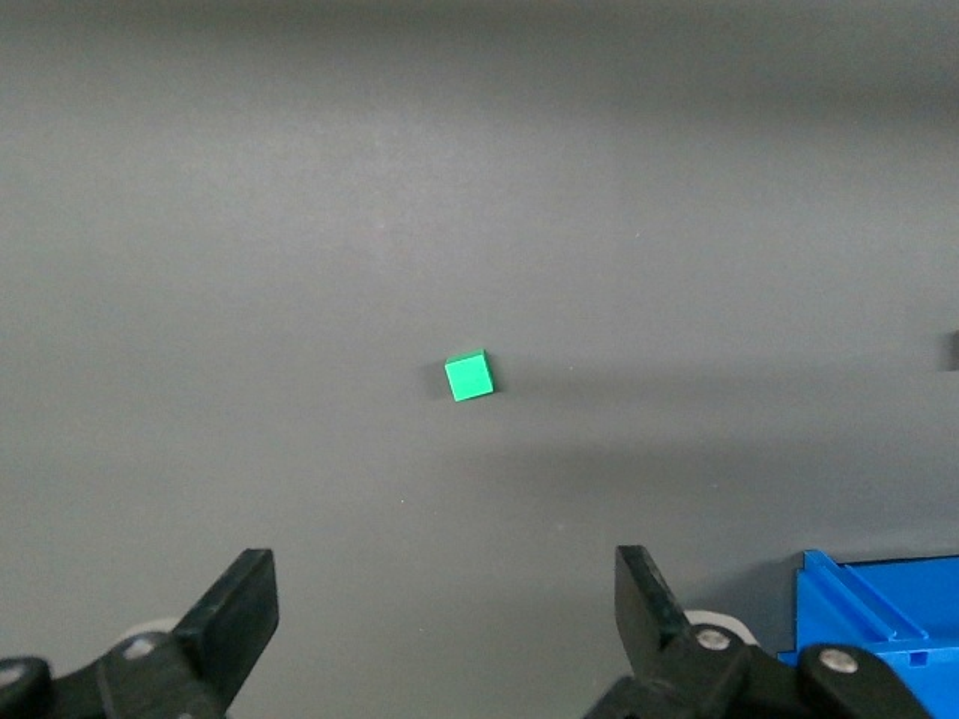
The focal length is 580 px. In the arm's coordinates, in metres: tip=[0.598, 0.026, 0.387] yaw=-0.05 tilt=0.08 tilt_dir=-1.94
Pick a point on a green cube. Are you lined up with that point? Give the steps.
Green cube: at (468, 370)
Where the gripper would land: (482, 371)
Error right in the image ≈ -0.012 m
Error up in the image ≈ 0.001 m
Image right, in the arm's axes = (cos(yaw), sin(yaw)) = (cos(-0.05), sin(-0.05)) = (0.999, -0.050)
Image up, in the arm's axes = (-sin(yaw), cos(yaw)) = (0.050, 0.999)
Move = error right * image right + error up * image up = -0.012 * (0.999, -0.050) + 0.001 * (0.050, 0.999) = (-0.012, 0.002) m
Target = tip + move = (0.598, 0.026) + (-0.012, 0.002) = (0.586, 0.028) m
Length of the move = sqrt((-0.012)^2 + 0.002^2) = 0.012 m
Lined up (within 0.02 m)? 0.012 < 0.02, so yes
